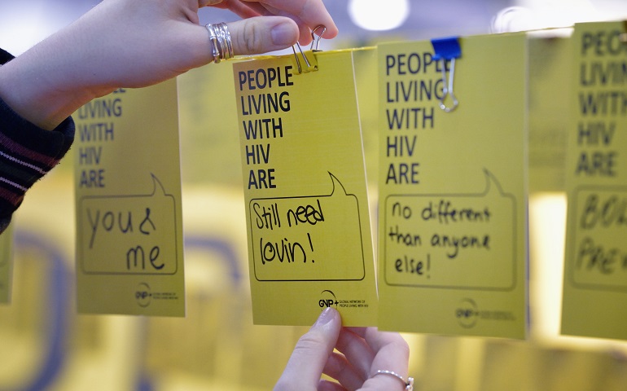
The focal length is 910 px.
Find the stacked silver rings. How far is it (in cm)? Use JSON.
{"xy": [220, 41], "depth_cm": 60.9}
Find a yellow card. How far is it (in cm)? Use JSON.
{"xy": [454, 191], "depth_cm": 59.3}
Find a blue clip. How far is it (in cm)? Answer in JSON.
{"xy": [444, 55], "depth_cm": 58.8}
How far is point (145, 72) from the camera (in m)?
0.61
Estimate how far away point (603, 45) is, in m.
0.56
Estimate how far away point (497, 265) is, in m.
0.59
